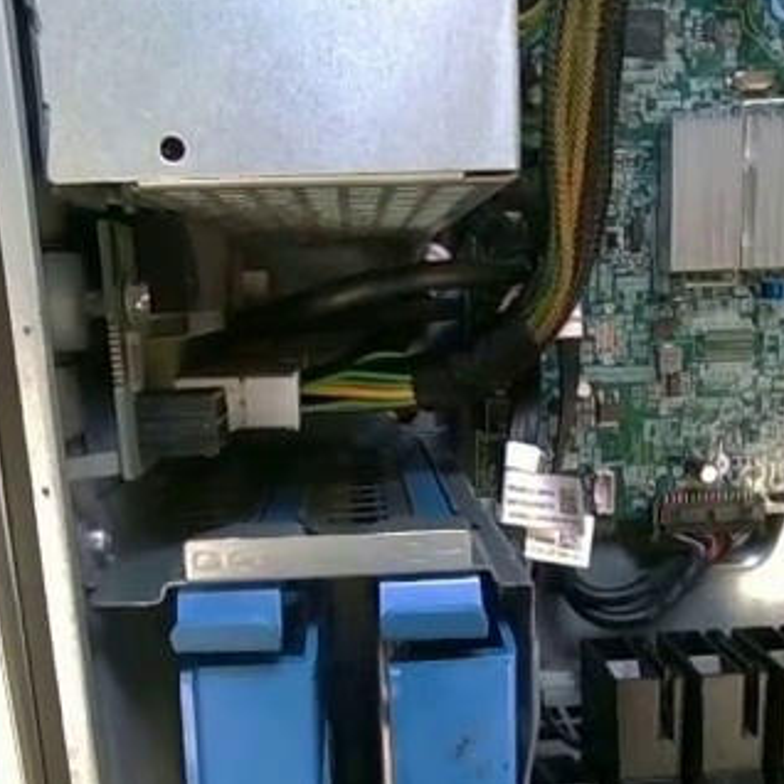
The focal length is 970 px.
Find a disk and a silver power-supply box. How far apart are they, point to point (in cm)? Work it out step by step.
Disk: at (452, 713), depth ≈ 15.5 cm
Silver power-supply box: at (272, 57), depth ≈ 12.3 cm
Difference across the image ≈ 9.3 cm
Depth difference = 15.5 − 12.3 = 3.2 cm
Straight-line distance = √(difference across the image² + depth difference²) = √(9.3² + 3.2²) = 9.8 cm
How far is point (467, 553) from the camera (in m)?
0.150
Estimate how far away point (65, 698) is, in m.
0.137
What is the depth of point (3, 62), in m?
0.118
